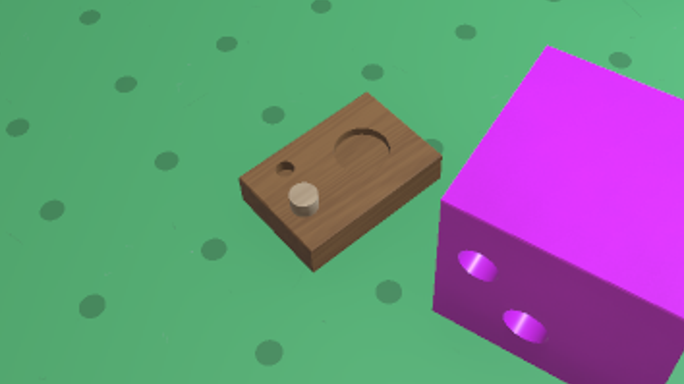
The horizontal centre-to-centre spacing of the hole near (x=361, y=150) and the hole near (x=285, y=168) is 3.1 cm.
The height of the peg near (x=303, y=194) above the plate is 0.7 cm.
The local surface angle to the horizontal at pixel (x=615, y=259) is 0 deg.
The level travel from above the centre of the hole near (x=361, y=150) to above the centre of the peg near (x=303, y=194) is 3.3 cm.
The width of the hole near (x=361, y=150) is 2.2 cm.
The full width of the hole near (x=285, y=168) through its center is 0.7 cm.
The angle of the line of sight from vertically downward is 35 deg.
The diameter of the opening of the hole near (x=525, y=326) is 1.6 cm.
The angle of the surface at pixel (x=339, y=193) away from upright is 90 deg.
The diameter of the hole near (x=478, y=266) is 1.5 cm.
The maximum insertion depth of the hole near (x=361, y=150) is 0.4 cm.
